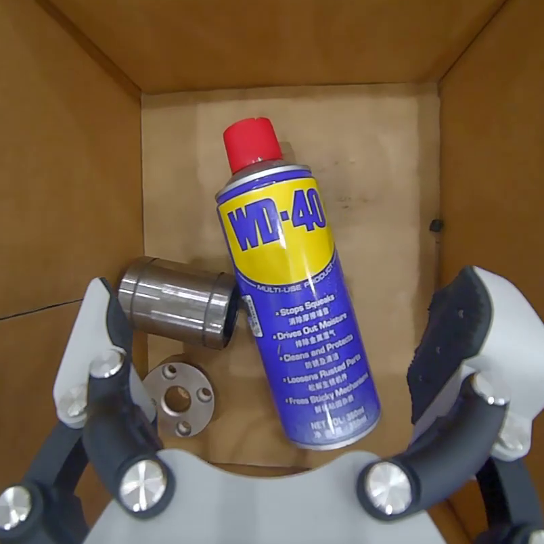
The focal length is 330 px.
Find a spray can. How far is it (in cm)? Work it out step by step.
Position in the image: (294, 298)
Opposite edges: (242, 298), (342, 270)
Size in the image = sqrt((342 - 242)**2 + (298 - 270)**2) = 104 px
Physical size ~ 6.0 cm
Depth = focal length * physical size / size in the image = 330 * 6.0 / 104 = 19.0 cm
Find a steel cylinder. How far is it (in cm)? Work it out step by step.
Position in the image: (176, 312)
Opposite edges: (169, 338), (185, 265)
Size in the image = sqrt((185 - 169)**2 + (338 - 265)**2) = 75 px
Physical size ~ 4.9 cm
Depth = focal length * physical size / size in the image = 330 * 4.9 / 75 = 21.6 cm
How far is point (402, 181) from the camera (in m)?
0.231
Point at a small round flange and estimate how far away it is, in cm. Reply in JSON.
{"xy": [181, 395], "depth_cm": 24.0}
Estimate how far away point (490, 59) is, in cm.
15.6
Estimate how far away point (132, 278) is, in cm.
20.8
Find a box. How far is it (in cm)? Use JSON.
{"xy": [291, 1], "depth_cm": 14.8}
